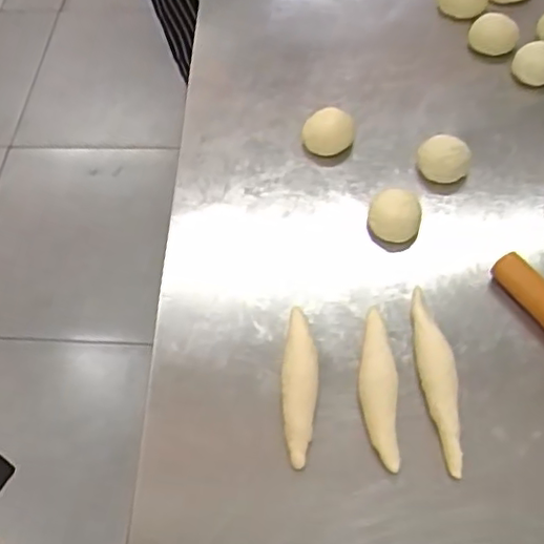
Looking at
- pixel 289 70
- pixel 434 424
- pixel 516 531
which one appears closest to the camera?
pixel 516 531

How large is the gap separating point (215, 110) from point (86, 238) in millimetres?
1142

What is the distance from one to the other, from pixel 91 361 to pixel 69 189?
0.613 meters

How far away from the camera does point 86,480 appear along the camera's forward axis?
50.36 inches

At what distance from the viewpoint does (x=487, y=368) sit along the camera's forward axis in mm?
519

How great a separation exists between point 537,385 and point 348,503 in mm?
179

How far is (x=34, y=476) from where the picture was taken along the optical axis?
4.184 feet

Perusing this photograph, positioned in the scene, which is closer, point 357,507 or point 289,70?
point 357,507

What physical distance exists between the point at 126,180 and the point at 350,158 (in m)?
1.244

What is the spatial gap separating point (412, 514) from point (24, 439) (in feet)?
3.444

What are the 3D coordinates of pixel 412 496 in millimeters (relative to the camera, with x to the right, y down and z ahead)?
(102, 163, 468)

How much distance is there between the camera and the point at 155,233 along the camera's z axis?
1668mm

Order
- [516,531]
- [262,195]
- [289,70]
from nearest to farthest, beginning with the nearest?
1. [516,531]
2. [262,195]
3. [289,70]

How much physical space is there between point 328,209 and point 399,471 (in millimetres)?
270

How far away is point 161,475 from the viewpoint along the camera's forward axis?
0.481 meters

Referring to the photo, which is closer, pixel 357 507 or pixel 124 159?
pixel 357 507

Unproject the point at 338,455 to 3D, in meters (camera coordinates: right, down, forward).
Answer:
(0.050, 0.138, 0.486)

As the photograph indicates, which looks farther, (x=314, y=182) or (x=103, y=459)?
(x=103, y=459)

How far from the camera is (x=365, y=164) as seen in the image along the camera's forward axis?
661 mm

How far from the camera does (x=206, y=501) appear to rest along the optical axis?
46.8cm

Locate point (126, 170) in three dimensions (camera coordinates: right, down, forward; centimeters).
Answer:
(-40.1, -27.8, 181.1)

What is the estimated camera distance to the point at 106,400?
1365 mm

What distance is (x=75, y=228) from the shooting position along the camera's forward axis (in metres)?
1.785
